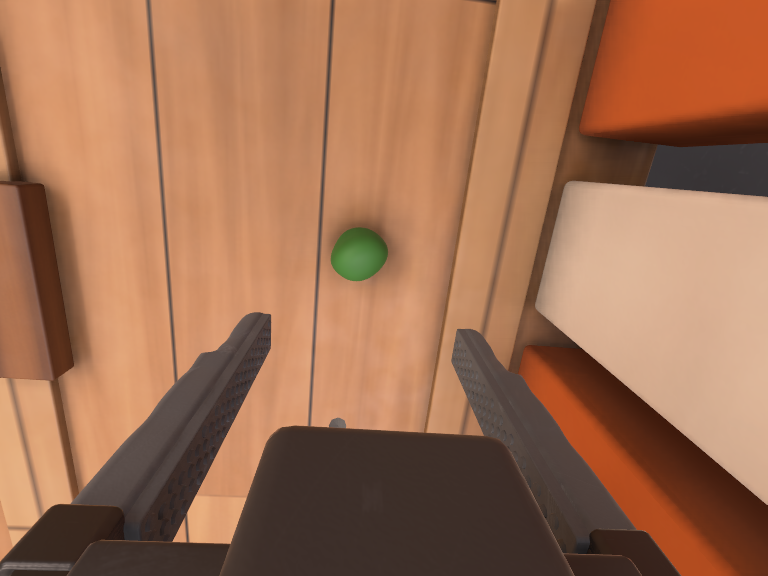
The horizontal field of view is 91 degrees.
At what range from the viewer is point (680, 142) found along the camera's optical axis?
24.0 cm

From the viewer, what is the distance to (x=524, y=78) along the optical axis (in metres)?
0.241

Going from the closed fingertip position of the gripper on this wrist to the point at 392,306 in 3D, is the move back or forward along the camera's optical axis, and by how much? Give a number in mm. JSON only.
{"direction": "forward", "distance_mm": 127}

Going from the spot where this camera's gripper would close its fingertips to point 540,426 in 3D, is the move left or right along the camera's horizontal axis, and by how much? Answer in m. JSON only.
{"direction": "right", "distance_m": 0.052}

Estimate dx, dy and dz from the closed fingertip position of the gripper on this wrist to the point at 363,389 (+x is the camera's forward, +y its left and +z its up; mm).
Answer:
(149, 9, -63)

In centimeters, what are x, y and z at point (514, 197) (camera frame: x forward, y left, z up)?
(26.4, -9.2, 6.4)

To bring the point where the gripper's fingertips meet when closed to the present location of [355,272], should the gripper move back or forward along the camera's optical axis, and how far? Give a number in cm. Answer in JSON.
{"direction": "forward", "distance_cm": 8.0}

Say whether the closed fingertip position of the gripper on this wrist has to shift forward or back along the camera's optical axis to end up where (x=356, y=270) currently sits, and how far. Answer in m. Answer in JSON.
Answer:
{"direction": "forward", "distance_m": 0.079}

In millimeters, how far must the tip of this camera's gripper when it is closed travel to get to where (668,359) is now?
137

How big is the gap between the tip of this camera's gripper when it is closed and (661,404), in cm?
13.8

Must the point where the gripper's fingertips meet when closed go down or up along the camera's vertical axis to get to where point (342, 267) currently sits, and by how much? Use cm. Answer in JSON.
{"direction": "up", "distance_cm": 3.6}

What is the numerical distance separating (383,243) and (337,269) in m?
0.035

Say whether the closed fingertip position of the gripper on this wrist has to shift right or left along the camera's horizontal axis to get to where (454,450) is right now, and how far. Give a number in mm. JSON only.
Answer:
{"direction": "right", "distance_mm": 17}

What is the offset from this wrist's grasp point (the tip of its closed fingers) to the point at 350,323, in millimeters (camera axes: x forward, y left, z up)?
(130, 18, -6)

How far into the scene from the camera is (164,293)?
0.281m

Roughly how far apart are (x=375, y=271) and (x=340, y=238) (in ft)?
0.111

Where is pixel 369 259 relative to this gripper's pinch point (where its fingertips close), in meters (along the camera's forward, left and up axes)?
(0.076, 0.001, 0.041)

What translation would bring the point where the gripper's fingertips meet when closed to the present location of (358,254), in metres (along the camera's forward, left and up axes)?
(0.073, 0.008, 0.044)

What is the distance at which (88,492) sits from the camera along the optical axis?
0.232 ft

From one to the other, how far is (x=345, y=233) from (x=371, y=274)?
3.4cm
